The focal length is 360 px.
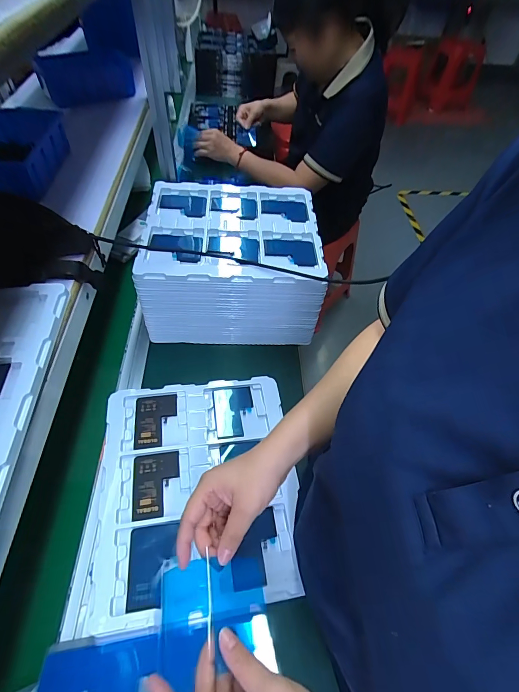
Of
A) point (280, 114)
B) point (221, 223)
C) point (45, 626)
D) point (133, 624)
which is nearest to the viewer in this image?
point (133, 624)

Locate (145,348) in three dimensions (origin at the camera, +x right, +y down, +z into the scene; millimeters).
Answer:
(-225, 5, 701)

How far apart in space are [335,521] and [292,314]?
42.2 centimetres

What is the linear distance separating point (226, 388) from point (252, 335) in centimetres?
12.7

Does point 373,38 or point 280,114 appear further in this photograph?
point 280,114

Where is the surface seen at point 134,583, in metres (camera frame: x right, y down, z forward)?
(-0.155, 0.294, 0.441)

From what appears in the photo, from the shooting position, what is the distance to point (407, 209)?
2.227m

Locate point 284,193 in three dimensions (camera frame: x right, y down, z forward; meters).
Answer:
(0.050, -0.311, 0.728)

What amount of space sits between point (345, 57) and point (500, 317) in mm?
1041

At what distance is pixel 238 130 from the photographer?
1.151 meters

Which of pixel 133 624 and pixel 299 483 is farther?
pixel 299 483

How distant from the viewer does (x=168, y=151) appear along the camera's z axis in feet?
3.210

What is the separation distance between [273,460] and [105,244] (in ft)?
1.295

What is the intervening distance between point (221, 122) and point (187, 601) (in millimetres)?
1333

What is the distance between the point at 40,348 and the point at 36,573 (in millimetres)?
328

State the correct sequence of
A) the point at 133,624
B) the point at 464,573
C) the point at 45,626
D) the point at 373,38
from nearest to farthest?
the point at 464,573 → the point at 133,624 → the point at 45,626 → the point at 373,38

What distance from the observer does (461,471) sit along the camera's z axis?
18.5 cm

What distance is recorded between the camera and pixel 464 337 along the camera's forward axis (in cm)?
20.1

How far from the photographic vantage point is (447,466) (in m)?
0.192

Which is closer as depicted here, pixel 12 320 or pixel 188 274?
pixel 12 320

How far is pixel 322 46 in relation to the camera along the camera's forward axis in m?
0.849

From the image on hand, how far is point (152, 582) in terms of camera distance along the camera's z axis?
44.4 centimetres

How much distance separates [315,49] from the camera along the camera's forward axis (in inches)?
33.03
